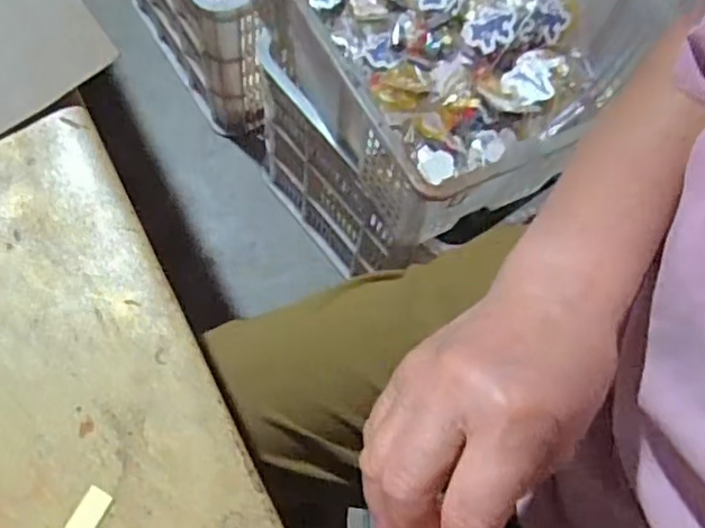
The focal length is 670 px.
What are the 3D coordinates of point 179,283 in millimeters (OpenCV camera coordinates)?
(-300, 34, 1111)

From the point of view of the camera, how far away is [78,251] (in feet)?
1.057

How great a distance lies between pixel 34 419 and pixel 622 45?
0.840m

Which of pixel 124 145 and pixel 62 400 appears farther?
pixel 124 145

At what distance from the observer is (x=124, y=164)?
3.653ft

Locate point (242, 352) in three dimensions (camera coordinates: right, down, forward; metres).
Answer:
(-0.075, 0.058, 0.434)

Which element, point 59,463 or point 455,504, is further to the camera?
point 59,463

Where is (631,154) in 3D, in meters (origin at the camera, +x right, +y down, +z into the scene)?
(0.138, -0.056, 0.370)

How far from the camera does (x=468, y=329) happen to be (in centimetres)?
29.2

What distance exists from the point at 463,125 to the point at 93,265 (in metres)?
0.621

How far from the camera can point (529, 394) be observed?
0.254m

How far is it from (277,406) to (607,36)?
0.699m

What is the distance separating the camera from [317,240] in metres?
1.152

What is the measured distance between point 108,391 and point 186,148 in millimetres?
954

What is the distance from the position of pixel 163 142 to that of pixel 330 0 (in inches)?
16.28

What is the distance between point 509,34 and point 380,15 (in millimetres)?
166

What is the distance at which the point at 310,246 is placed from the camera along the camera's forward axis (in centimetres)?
115.4

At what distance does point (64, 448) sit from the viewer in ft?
0.931

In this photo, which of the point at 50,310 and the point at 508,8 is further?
the point at 508,8

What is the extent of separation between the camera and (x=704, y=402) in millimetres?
311

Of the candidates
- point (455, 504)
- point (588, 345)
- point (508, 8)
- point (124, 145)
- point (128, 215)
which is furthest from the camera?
point (124, 145)

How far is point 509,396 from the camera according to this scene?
252mm

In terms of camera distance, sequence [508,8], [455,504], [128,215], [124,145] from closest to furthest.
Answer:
[455,504] < [128,215] < [508,8] < [124,145]
